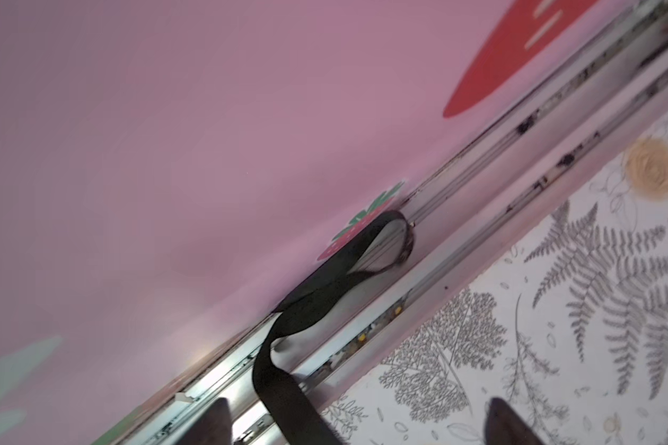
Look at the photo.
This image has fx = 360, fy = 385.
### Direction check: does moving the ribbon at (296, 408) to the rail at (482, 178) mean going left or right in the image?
right

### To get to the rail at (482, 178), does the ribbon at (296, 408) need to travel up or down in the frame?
up

